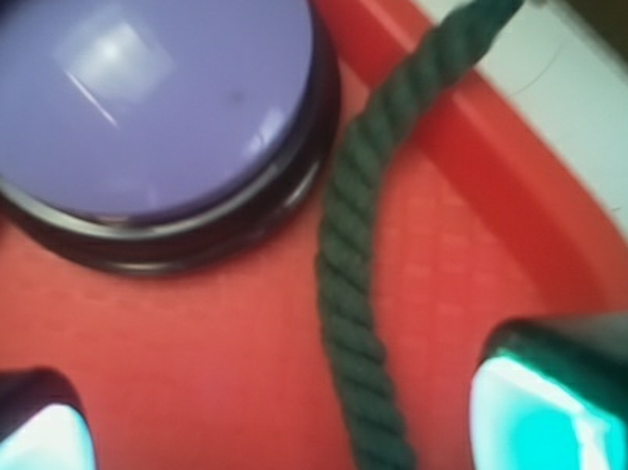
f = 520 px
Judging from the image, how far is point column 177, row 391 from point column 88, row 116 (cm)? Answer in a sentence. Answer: They're about 6.3 cm apart.
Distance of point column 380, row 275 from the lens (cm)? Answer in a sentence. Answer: The camera is 12.2 cm from point column 380, row 275.
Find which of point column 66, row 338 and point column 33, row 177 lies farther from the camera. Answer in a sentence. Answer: Point column 66, row 338 is further away.
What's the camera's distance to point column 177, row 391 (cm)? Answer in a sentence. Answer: That's 11.4 cm.
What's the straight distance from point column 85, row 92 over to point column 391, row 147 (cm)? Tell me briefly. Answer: Looks like 6.2 cm.
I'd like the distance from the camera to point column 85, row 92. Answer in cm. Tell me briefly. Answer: Looks like 8.7 cm.
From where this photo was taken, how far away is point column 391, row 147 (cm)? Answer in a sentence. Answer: I'd say 11.2 cm.
